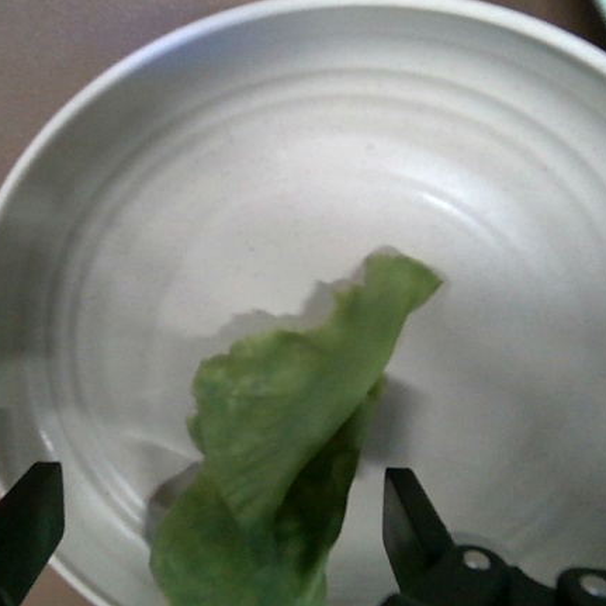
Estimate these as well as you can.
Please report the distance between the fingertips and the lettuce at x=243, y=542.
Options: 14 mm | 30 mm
30 mm
